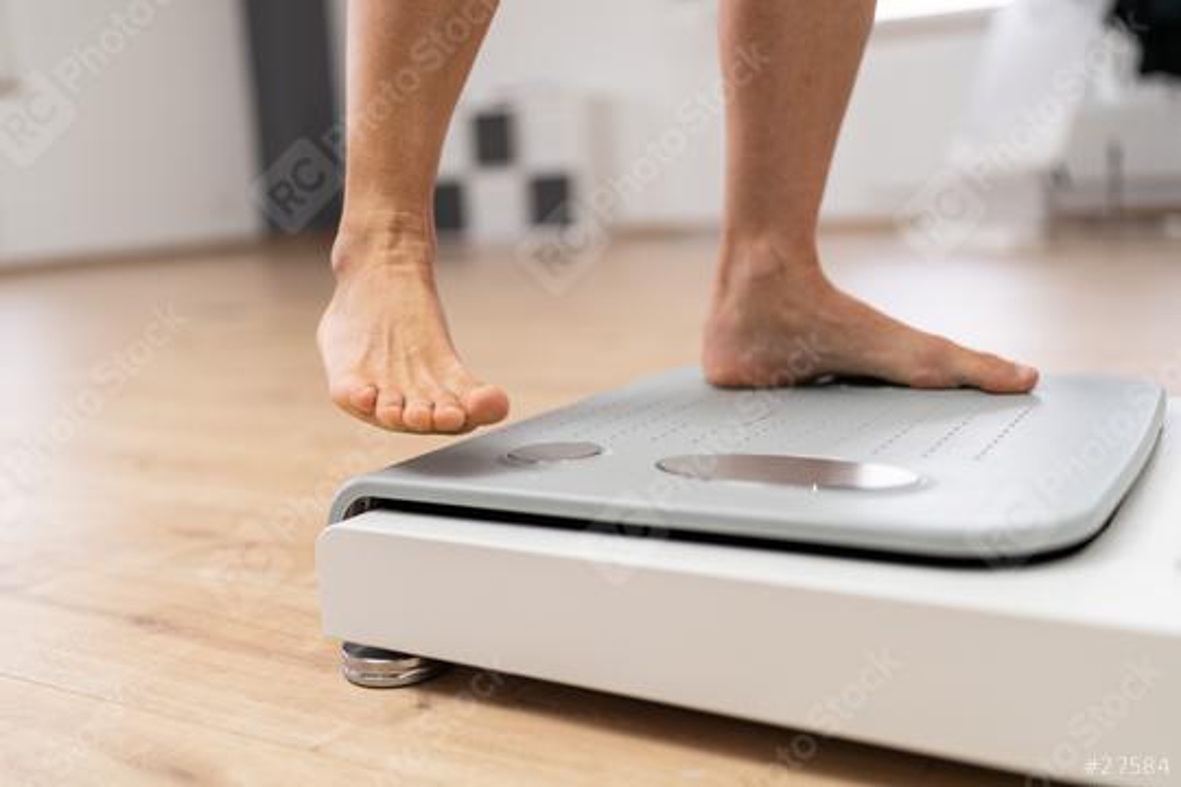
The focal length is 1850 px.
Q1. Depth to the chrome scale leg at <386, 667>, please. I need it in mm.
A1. 1061

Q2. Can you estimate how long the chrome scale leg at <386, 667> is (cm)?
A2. 5.8

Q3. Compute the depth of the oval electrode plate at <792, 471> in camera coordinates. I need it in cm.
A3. 103.6

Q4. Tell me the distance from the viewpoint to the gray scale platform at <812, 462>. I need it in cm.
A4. 105.0

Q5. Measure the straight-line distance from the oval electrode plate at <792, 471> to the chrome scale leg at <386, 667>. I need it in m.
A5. 0.259

